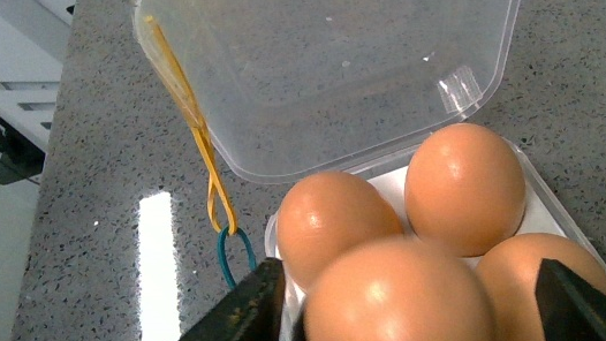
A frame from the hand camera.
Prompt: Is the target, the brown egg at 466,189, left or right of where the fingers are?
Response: Right

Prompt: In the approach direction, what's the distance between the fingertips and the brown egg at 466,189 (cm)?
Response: 4.6 centimeters

